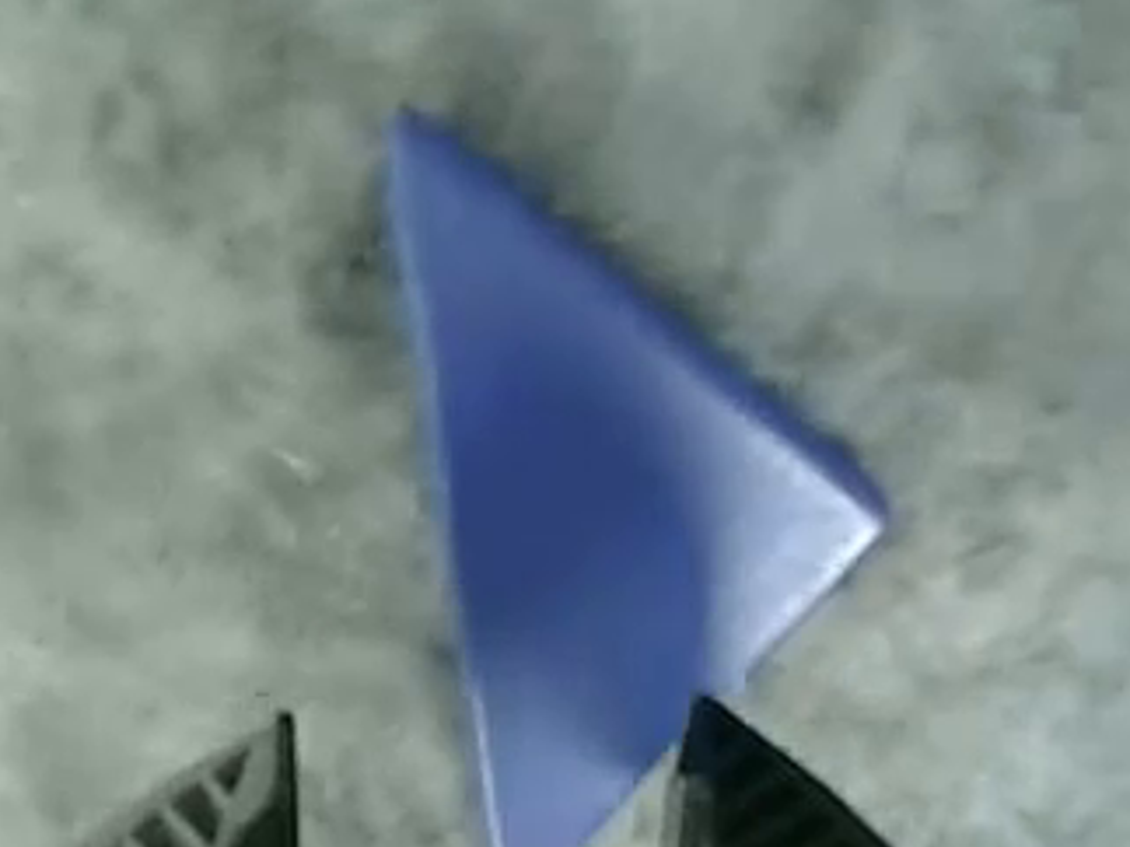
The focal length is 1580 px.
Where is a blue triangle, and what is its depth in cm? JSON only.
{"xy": [589, 533], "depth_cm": 12.0}
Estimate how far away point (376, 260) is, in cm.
12.1
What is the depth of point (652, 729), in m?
0.126
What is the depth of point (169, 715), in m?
0.136
